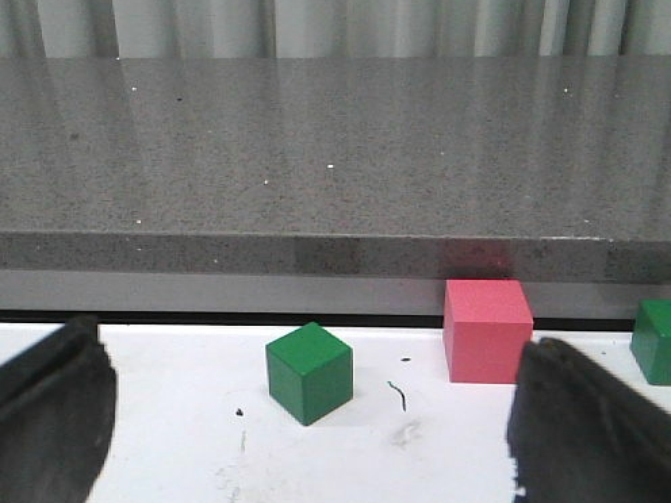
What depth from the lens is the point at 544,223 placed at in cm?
57.2

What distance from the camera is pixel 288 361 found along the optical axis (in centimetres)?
49.2

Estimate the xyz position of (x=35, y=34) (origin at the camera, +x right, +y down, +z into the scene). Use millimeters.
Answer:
(-535, -387, 1169)

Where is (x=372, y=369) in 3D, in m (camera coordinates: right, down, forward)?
(0.031, 0.098, 0.557)

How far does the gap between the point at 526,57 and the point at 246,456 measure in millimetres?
863

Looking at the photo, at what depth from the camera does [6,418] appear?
0.258ft

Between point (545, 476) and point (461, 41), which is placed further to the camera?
point (461, 41)

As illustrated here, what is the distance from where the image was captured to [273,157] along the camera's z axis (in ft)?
2.357

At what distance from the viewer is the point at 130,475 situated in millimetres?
466

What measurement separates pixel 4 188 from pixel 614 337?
1.945ft

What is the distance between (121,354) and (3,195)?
0.685ft

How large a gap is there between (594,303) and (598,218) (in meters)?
0.074

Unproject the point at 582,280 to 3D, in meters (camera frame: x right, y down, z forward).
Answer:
(0.209, 0.024, 0.569)

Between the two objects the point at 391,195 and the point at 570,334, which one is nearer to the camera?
the point at 570,334

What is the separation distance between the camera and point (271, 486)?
45.6cm

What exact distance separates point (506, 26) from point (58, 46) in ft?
2.525

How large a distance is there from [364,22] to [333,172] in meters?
0.555

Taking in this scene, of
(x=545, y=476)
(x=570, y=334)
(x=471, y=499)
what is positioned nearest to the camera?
(x=545, y=476)

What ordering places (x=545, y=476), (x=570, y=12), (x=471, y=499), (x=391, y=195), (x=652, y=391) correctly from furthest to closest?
(x=570, y=12) → (x=391, y=195) → (x=652, y=391) → (x=471, y=499) → (x=545, y=476)

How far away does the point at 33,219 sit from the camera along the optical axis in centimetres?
59.9

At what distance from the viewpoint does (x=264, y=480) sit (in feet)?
1.508

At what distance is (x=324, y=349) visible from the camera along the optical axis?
50.2 centimetres

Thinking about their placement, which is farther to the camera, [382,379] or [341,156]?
[341,156]
